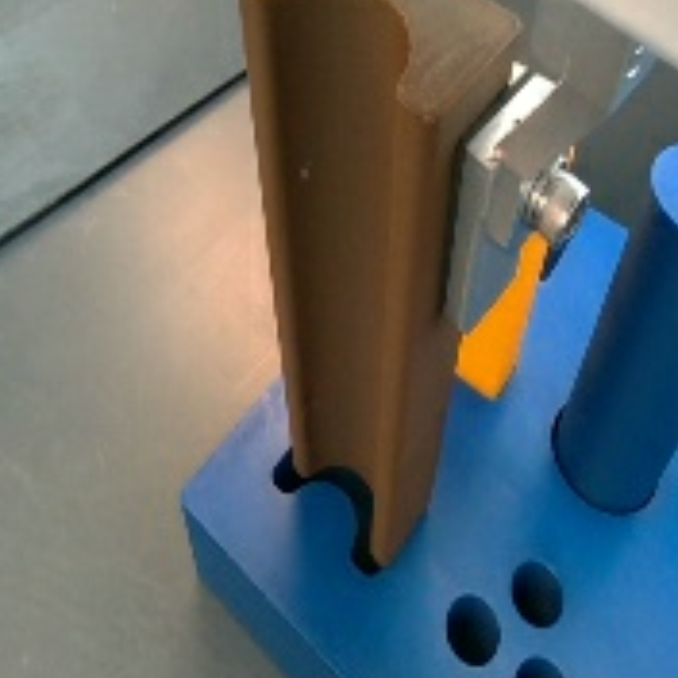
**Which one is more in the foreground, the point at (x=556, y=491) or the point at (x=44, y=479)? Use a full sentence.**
Looking at the point at (x=556, y=491) and the point at (x=44, y=479), what sits nearer the lens is the point at (x=556, y=491).

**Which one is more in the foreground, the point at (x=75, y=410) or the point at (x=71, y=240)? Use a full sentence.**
Looking at the point at (x=75, y=410) and the point at (x=71, y=240), what sits nearer the lens is the point at (x=75, y=410).

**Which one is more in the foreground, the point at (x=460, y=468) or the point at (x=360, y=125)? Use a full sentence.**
Looking at the point at (x=460, y=468) and the point at (x=360, y=125), what sits nearer the lens is the point at (x=360, y=125).

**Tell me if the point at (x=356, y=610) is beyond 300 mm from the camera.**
no

